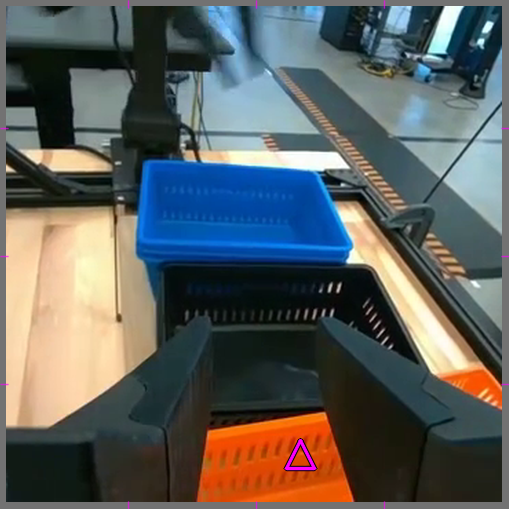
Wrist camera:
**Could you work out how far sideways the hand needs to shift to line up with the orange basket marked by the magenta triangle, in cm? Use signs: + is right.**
+3

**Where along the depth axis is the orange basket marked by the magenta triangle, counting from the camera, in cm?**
23

